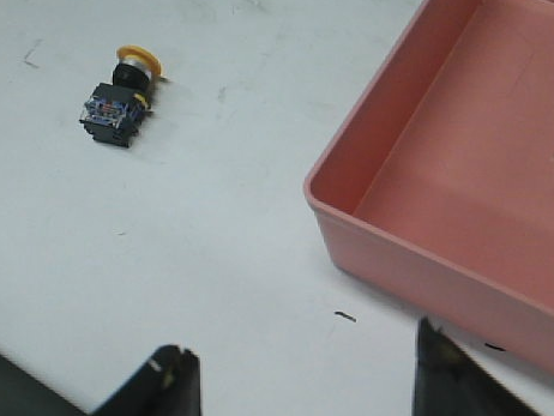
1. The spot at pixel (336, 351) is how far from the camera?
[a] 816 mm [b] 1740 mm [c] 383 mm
c
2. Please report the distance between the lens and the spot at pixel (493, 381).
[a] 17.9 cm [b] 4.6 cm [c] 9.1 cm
c
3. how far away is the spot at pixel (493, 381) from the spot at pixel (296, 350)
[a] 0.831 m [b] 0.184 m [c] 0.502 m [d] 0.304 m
d
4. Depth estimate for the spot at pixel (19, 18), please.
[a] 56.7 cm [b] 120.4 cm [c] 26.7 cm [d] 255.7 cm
a
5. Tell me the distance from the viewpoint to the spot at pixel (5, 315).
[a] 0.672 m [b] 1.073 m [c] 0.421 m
c
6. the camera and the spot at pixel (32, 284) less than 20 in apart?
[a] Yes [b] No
a
